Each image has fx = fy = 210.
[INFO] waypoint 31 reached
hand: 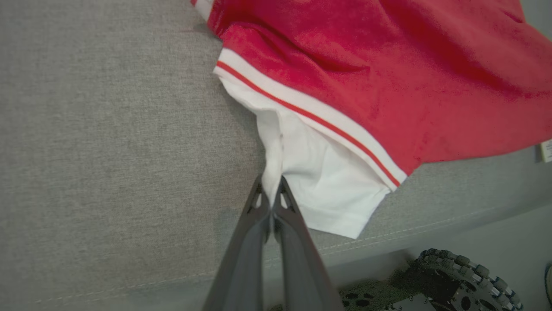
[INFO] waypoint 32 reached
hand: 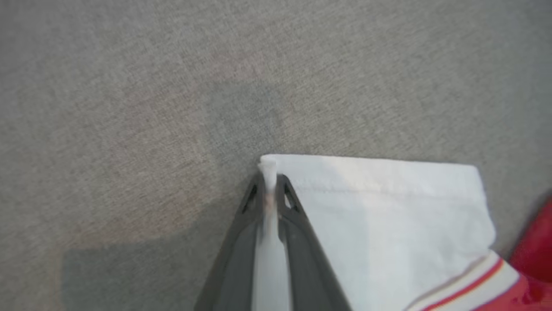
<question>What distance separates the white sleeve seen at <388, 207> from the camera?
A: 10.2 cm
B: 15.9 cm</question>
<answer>A</answer>
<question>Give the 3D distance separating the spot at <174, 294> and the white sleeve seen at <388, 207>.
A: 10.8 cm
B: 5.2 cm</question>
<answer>A</answer>
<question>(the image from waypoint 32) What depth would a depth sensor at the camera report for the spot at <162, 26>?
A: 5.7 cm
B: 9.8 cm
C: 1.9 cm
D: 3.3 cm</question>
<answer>B</answer>
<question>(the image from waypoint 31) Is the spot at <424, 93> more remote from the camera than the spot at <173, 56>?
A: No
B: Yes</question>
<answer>B</answer>
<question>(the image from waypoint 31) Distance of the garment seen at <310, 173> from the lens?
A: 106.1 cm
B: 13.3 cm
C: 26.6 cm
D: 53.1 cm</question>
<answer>B</answer>
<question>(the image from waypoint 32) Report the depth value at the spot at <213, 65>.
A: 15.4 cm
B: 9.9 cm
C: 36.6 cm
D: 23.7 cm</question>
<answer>B</answer>
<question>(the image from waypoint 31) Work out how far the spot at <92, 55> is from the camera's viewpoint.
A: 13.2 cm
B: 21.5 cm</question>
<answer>A</answer>
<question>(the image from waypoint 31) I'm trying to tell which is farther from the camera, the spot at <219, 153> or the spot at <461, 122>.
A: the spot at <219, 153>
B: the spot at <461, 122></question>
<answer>B</answer>
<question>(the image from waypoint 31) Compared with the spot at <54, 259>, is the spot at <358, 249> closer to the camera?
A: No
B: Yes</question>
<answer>A</answer>
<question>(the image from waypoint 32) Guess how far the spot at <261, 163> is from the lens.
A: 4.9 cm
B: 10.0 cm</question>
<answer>B</answer>
